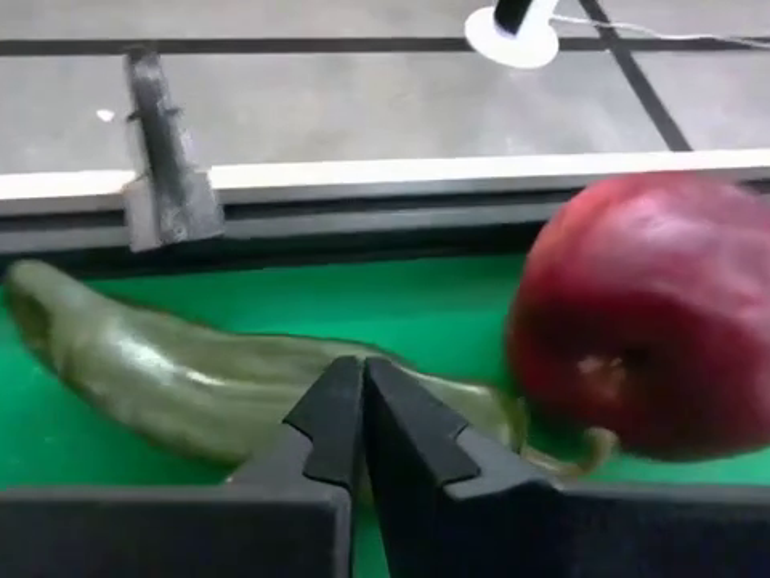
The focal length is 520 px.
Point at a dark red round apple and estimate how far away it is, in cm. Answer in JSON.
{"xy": [669, 318], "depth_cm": 10.2}
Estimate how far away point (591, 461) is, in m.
0.129
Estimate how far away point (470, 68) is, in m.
1.341
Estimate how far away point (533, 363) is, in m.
0.126
